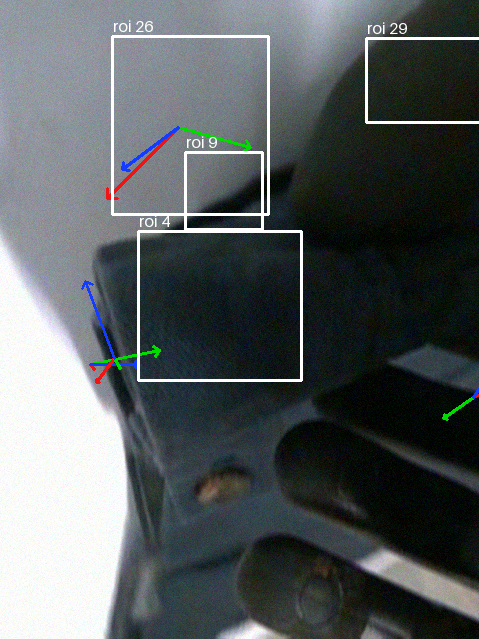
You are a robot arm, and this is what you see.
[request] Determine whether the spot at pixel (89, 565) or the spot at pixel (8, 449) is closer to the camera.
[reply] the spot at pixel (8, 449)
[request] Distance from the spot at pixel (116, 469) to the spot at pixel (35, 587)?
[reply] 8.4 cm
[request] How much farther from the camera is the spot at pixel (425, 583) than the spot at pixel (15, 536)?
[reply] 33.1 cm
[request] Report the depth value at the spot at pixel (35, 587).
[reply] 31.3 cm
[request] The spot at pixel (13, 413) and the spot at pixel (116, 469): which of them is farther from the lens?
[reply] the spot at pixel (116, 469)
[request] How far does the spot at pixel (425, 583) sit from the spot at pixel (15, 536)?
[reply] 44.0 cm
